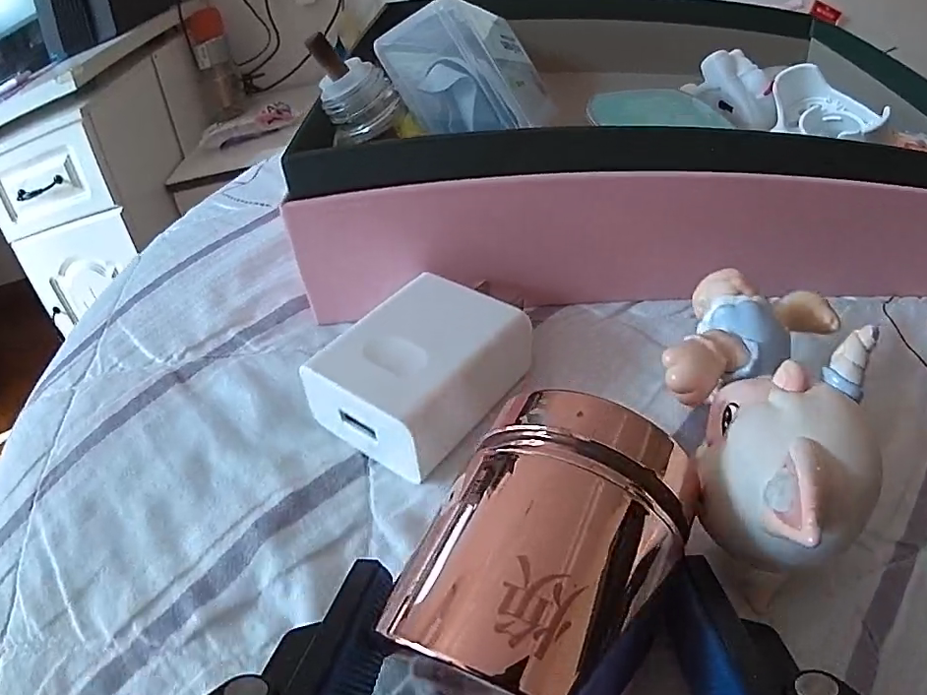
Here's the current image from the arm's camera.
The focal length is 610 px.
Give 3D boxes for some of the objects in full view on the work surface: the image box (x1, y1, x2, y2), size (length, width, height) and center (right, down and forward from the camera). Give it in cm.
1. white charger adapter: [300, 274, 532, 482], [5.0, 3.8, 1.9], [-1.0, 0.7, 15.7] cm

